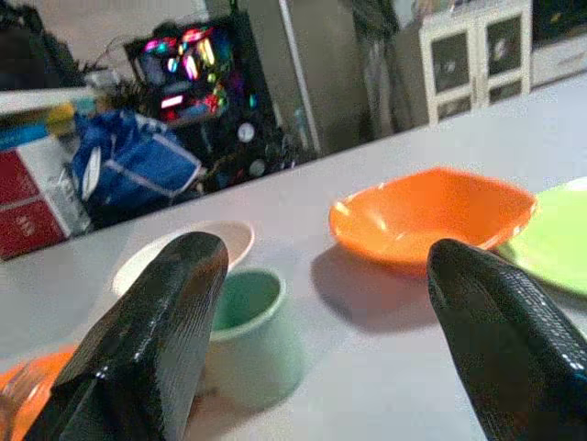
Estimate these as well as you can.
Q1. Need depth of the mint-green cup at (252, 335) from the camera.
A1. The camera is 9.9 inches from the mint-green cup at (252, 335).

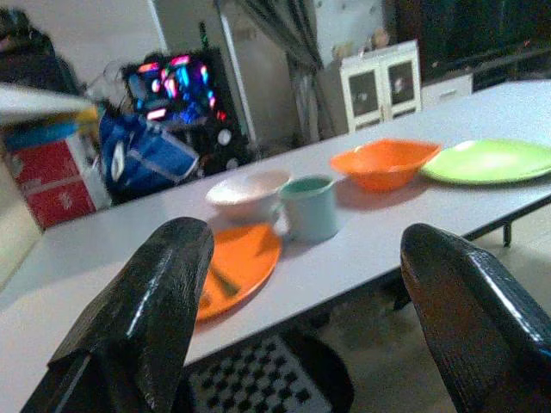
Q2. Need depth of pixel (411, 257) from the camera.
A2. The camera is 3.8 inches from pixel (411, 257).

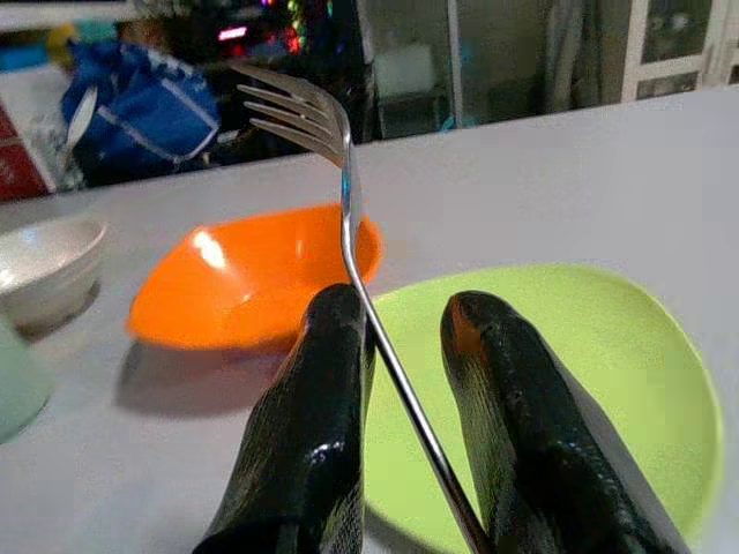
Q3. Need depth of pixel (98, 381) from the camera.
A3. The camera is 13.5 inches from pixel (98, 381).

